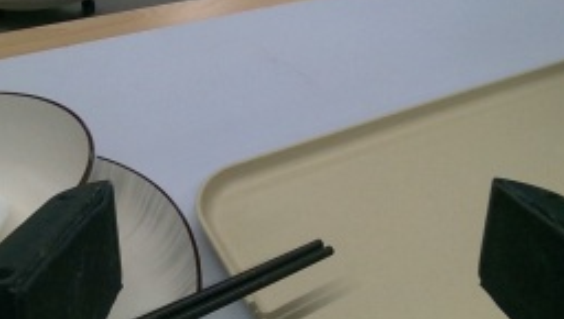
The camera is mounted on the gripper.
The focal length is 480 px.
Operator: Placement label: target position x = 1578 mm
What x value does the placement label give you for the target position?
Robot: 1578 mm
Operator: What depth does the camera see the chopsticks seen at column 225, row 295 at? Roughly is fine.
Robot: approx. 18 centimetres
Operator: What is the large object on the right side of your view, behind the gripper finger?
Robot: It is a beige tray.
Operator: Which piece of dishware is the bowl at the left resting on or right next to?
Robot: A plate
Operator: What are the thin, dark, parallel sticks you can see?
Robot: They are a pair of chopsticks.
